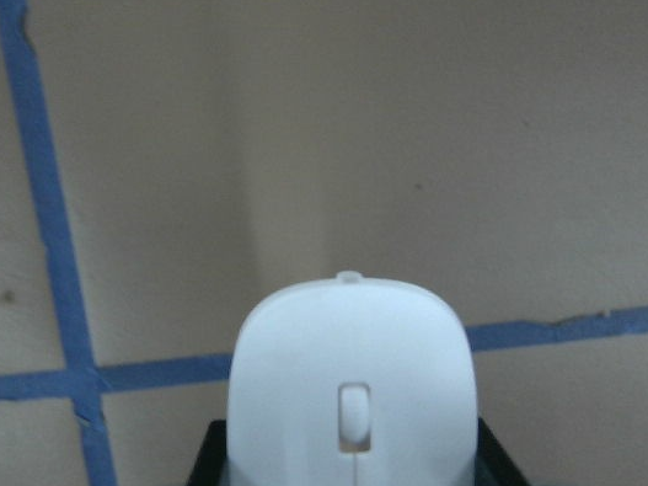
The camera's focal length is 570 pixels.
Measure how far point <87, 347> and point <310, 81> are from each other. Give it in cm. 12 centimeters.
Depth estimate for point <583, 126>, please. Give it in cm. 19 centimeters.
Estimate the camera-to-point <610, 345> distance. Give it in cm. 21 centimeters.
